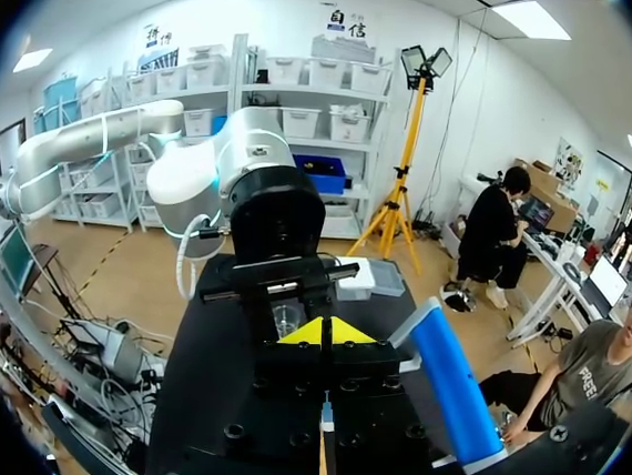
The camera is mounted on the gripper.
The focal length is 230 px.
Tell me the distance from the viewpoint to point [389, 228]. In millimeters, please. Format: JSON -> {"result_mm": 1973}
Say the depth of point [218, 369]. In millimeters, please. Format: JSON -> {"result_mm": 455}
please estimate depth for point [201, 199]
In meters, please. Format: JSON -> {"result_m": 0.272}
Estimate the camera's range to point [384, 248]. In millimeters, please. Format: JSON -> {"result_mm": 2115}
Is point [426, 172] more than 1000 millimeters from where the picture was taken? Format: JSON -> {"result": true}
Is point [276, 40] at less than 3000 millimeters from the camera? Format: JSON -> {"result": true}
